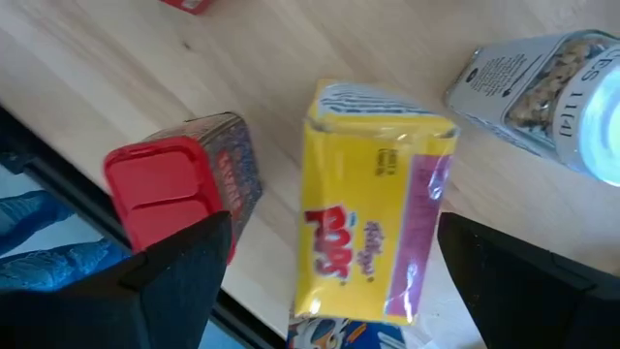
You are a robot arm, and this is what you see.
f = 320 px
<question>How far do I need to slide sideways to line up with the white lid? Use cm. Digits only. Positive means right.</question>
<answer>+7.2</answer>
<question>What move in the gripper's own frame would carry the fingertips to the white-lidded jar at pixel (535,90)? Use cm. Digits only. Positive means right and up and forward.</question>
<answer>[+7.3, +4.3, +2.3]</answer>
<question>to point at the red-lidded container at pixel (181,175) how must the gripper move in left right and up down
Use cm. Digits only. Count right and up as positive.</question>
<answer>[-6.5, +0.7]</answer>
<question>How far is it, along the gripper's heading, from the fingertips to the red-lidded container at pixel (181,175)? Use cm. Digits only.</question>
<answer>3.0</answer>
